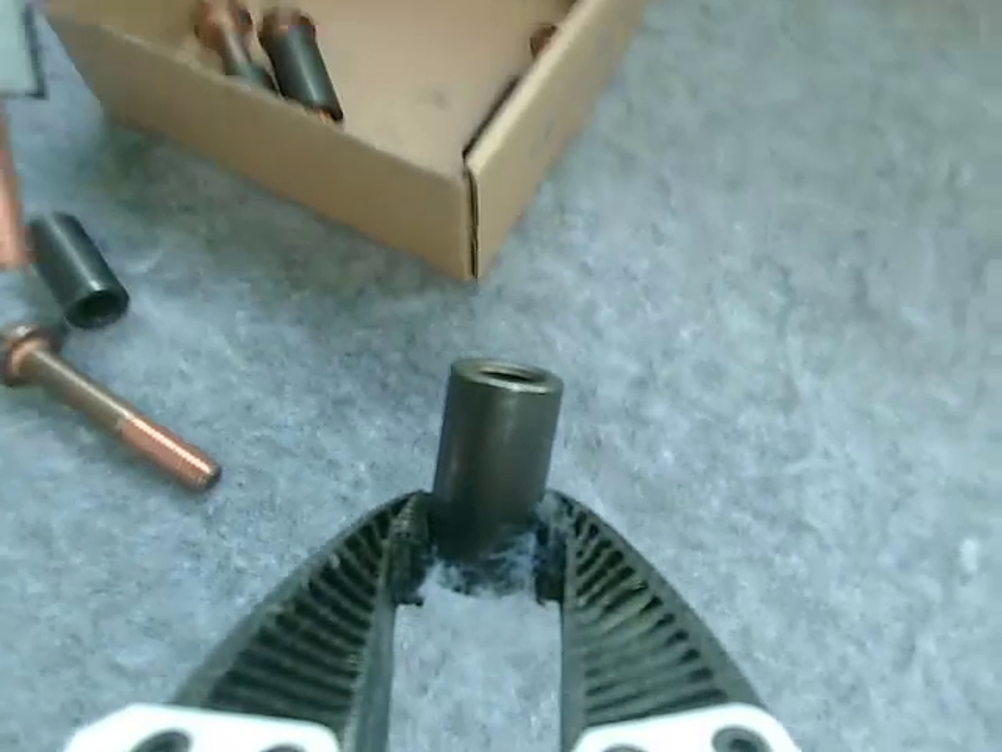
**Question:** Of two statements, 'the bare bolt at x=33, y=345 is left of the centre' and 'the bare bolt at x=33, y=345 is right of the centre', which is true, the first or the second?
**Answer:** The first

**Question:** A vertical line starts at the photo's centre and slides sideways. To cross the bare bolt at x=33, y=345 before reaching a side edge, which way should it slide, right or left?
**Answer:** Left

